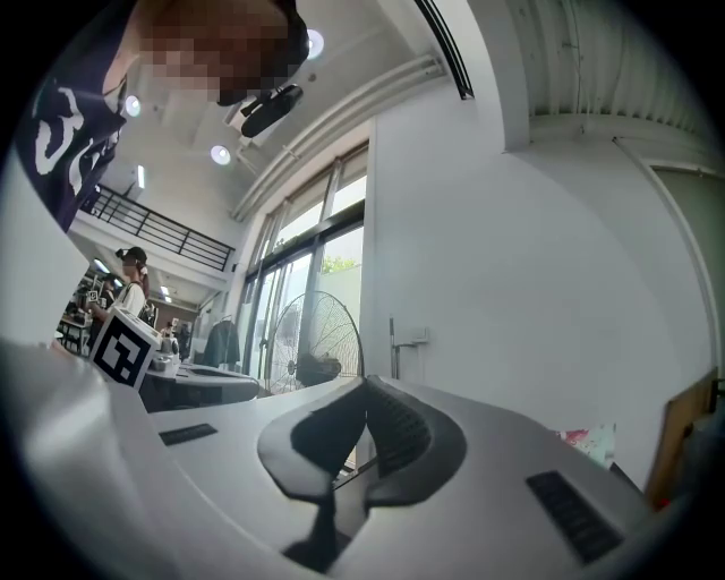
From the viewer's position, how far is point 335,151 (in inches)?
109.11

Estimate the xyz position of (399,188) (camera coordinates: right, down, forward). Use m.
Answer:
(0.269, -0.853, 1.273)

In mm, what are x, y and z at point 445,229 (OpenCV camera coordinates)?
(479, -380, 951)

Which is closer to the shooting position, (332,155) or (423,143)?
(423,143)

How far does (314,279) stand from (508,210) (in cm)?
200.3

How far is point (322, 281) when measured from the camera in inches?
78.93

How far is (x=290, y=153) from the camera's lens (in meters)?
2.886

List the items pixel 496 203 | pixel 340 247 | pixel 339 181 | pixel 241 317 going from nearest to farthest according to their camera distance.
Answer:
1. pixel 496 203
2. pixel 340 247
3. pixel 339 181
4. pixel 241 317

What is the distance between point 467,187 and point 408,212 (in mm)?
442

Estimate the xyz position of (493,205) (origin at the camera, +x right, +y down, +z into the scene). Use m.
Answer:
(0.754, -0.515, 0.818)

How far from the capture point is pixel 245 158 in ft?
10.041

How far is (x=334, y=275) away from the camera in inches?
75.15

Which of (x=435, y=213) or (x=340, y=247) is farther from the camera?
(x=340, y=247)

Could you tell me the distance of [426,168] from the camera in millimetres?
1181

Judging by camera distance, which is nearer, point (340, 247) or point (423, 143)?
point (423, 143)

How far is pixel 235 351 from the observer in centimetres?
259.0

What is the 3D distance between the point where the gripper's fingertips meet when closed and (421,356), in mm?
815

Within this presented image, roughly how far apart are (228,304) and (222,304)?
464 millimetres

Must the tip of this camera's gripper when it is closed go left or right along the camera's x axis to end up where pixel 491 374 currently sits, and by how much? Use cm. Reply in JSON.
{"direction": "right", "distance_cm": 56.1}

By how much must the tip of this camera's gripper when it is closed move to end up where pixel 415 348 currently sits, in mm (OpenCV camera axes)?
(259, 240, 744)

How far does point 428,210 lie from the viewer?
105.6 centimetres

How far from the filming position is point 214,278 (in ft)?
12.285

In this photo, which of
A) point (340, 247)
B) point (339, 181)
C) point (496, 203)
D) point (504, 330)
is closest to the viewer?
point (504, 330)

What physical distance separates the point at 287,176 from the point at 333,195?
5.980ft

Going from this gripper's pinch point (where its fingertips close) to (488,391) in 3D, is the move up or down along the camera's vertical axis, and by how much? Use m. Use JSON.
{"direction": "down", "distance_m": 0.388}

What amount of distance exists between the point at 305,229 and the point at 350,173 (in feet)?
3.977

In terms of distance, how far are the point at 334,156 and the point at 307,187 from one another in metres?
0.933
